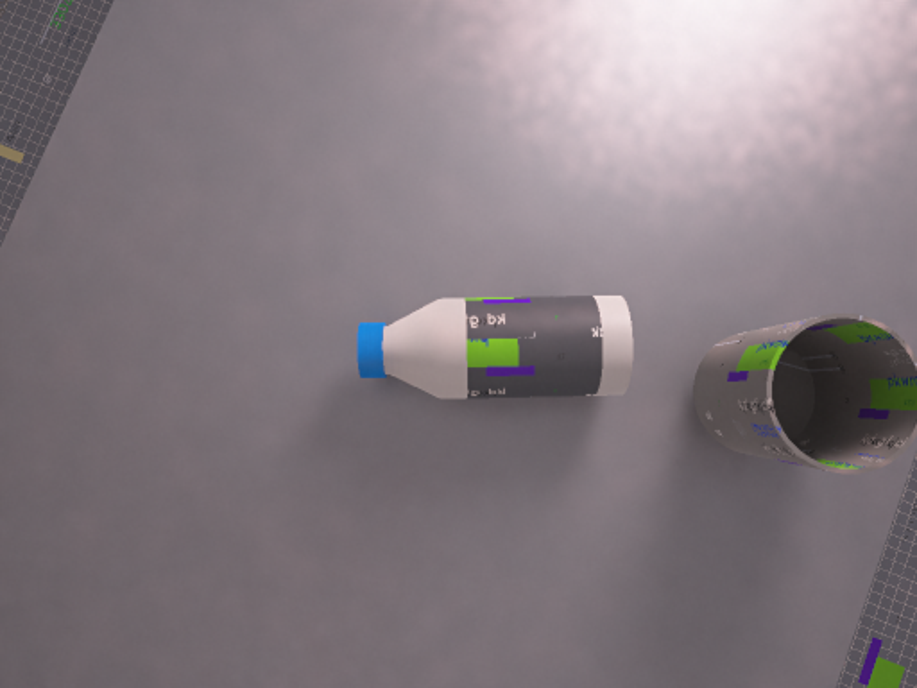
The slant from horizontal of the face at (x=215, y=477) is 0°.
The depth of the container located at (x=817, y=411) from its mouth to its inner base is 0.09 meters.
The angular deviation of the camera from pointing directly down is 4°.
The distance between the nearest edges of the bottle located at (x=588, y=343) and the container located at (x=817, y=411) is 0.05 meters.
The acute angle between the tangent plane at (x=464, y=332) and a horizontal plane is 14°.
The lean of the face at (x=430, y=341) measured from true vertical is 64°.
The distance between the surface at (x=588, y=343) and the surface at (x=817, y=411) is 0.15 meters.
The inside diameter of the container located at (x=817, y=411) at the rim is 0.07 meters.
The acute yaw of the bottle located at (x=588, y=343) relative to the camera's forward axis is 84°.
